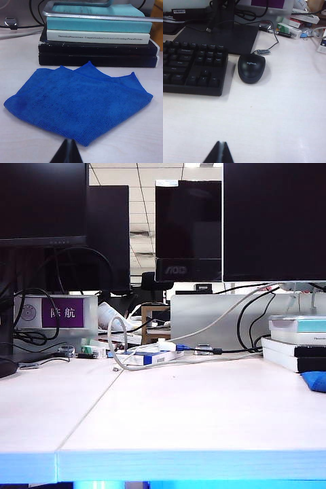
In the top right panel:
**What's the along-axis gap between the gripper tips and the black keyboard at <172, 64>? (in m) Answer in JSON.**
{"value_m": 0.20}

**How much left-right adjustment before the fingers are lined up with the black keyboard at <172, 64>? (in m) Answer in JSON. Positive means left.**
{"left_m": 0.11}

